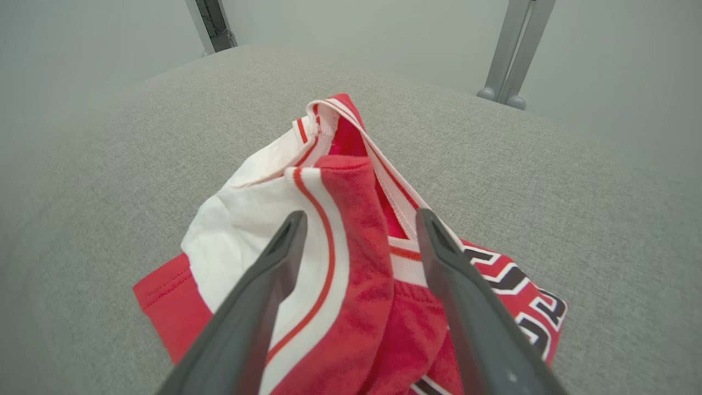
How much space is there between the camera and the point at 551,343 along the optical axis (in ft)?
0.392

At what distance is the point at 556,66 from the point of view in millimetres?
509

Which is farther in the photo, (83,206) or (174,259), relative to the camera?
(83,206)

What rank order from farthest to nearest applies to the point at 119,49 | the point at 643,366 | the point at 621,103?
1. the point at 119,49
2. the point at 621,103
3. the point at 643,366

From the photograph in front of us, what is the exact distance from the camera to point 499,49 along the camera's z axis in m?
0.553

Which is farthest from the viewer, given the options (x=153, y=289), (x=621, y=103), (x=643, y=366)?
(x=621, y=103)

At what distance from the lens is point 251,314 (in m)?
0.066

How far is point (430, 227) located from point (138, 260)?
22.0 cm

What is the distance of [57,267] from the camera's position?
0.698 ft

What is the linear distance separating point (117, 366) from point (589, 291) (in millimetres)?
293

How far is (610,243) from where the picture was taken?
17.9 centimetres

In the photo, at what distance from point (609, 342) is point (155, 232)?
0.311 meters

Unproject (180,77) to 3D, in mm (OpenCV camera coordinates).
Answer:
(-271, -187, 427)

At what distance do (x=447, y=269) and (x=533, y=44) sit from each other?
0.627m

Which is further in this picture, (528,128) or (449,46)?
(449,46)

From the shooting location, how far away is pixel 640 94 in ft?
1.487

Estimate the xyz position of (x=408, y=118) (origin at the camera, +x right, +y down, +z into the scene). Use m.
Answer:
(0.064, -0.082, 0.292)

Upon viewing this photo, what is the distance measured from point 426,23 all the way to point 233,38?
81.7cm

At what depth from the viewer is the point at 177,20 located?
2.521 feet

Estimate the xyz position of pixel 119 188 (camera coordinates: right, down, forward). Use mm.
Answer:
(-220, -5, 253)

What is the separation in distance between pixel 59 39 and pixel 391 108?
843 millimetres

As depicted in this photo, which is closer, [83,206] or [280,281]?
[280,281]

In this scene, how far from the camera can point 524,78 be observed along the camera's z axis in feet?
1.832
